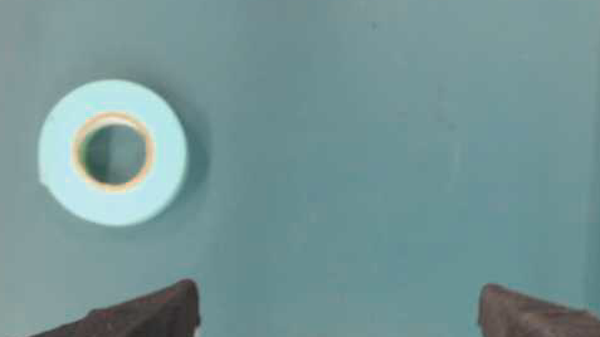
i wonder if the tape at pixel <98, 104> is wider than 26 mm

yep

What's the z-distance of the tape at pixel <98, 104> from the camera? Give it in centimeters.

30.2

